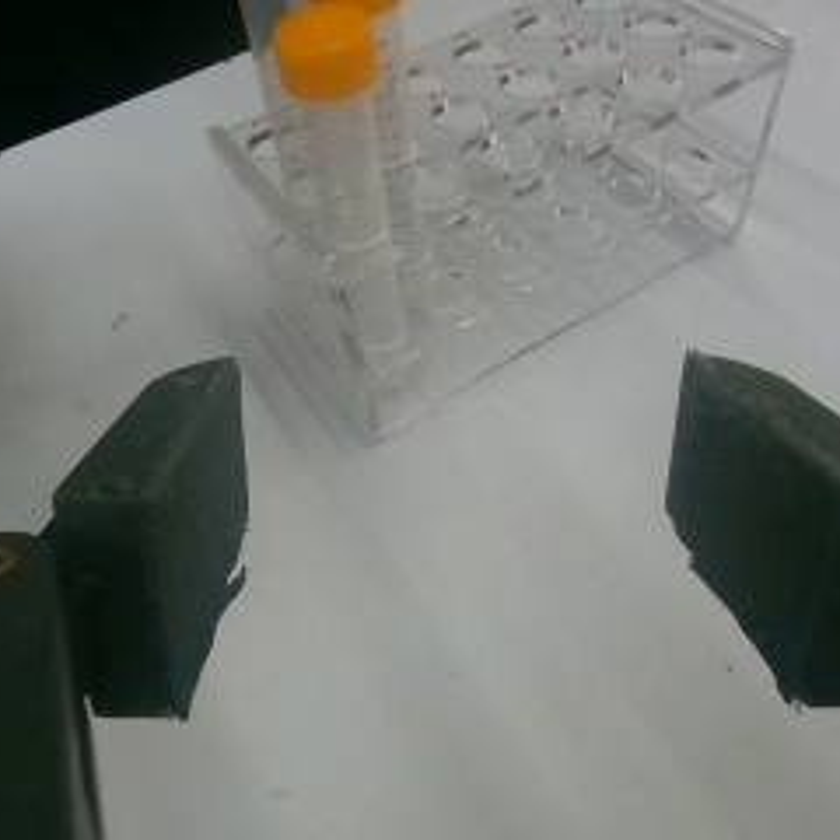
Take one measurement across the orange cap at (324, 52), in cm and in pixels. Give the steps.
True size ≈ 1.9 cm
Endpoints: (277, 65), (372, 41)
Size in pixels = √((372 - 277)² + (65 - 41)²) = 98 px
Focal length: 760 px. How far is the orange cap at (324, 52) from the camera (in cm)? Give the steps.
Distance = focal length · true size / size in pixels = 760 · 1.9 / 98 = 14.7 cm
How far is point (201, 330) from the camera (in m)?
0.277
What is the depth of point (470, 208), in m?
0.195
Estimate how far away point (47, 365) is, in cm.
27.5
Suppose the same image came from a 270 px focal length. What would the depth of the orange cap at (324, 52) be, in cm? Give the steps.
Distance = focal length · true size / size in pixels = 270 · 1.9 / 98 = 5.2 cm
